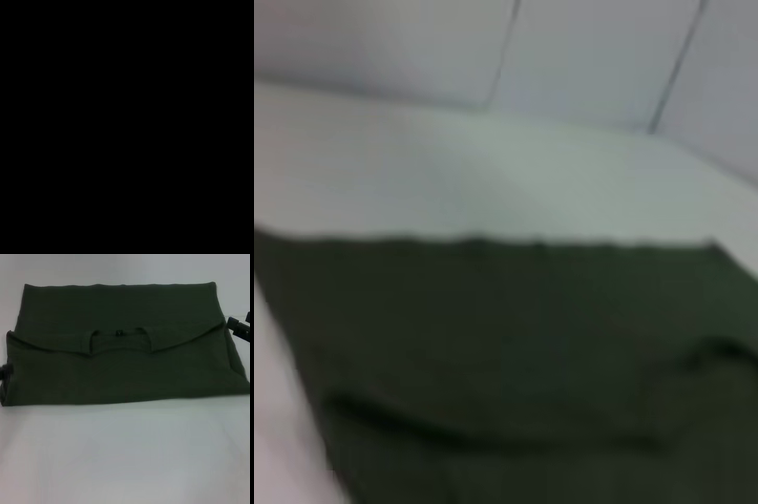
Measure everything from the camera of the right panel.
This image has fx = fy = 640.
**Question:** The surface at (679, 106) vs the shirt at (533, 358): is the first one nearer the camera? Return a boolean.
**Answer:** false

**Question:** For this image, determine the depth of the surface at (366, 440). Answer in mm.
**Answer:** 328 millimetres

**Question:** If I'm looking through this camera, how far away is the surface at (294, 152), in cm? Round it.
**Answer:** 67 centimetres

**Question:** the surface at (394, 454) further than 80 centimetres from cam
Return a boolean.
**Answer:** false

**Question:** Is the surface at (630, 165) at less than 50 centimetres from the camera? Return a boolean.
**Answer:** false

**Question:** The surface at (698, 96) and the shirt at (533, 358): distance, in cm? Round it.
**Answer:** 89 centimetres

